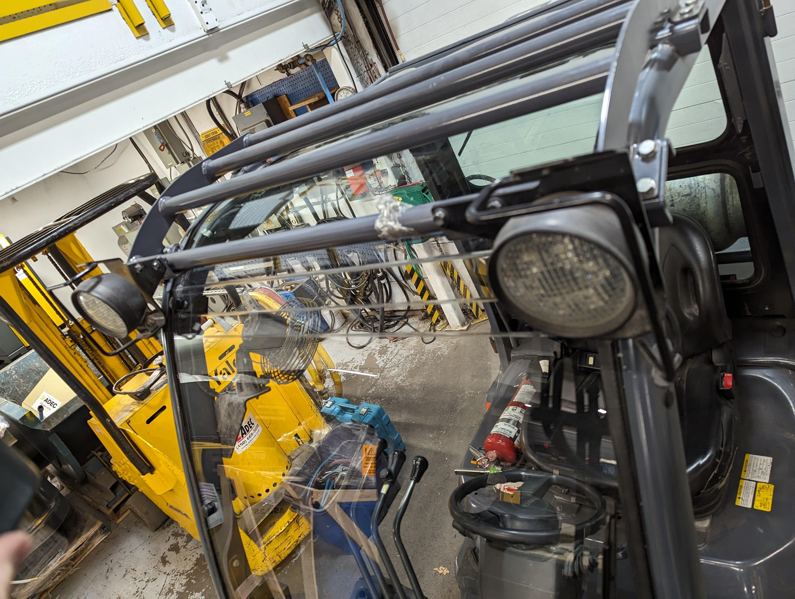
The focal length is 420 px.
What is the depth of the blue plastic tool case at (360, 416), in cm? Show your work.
Opposite edges: (326, 400), (405, 448)
Real size ≈ 39.4 cm
Size in the image = √((405 − 326)² + (448 − 400)²) = 92 px
Distance from the camera = focal length × real size ÷ size in the image = 420 × 39.4 ÷ 92 = 179.9 cm
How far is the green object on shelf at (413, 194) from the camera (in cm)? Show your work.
Opposite edges: (388, 193), (427, 185)
Real size ≈ 14.3 cm
Size in the image = √((427 − 388)² + (193 − 185)²) = 40 px
Distance from the camera = focal length × real size ÷ size in the image = 420 × 14.3 ÷ 40 = 150.2 cm
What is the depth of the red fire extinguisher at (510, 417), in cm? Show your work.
Opposite edges: (527, 378), (488, 456)
Real size ≈ 28.3 cm
Size in the image = √((527 − 488)² + (456 − 378)²) = 87 px
Distance from the camera = focal length × real size ÷ size in the image = 420 × 28.3 ÷ 87 = 136.6 cm
